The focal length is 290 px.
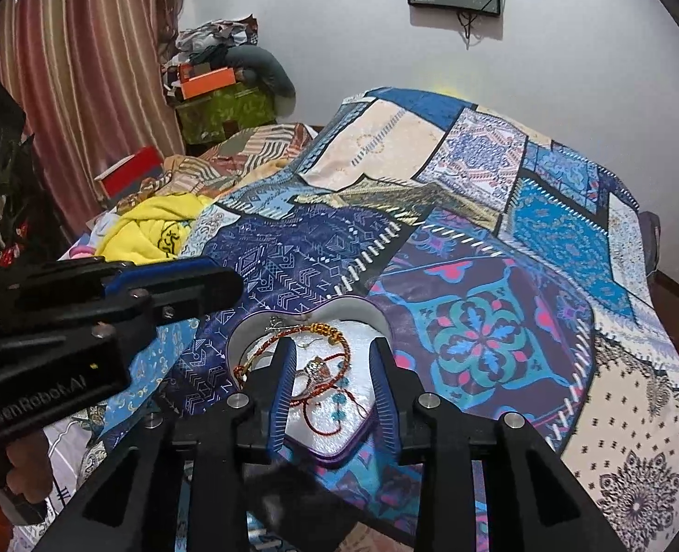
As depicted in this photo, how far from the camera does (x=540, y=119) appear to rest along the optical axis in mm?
897

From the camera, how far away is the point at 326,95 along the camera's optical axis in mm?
1357

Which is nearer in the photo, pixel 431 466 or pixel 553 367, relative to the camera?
pixel 431 466

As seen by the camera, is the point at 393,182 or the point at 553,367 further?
the point at 393,182

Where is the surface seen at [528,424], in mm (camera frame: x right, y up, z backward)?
(55, -43, -62)

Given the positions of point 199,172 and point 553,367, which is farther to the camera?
point 199,172

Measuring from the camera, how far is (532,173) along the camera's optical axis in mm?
441

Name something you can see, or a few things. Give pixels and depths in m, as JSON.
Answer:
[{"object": "heart-shaped box", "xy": [365, 428], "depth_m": 0.131}]

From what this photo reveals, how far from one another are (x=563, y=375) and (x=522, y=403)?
4.2 centimetres

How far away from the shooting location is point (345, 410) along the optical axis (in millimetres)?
141

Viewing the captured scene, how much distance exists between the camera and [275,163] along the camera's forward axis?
58.2 centimetres

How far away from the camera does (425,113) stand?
538 mm

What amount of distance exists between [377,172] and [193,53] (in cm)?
145.1

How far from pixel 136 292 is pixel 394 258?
192mm

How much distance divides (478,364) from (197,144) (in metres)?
1.773

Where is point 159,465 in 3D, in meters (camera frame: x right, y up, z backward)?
(-0.044, -0.048, -0.049)

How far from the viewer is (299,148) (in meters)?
0.896

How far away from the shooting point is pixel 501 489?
0.159 ft
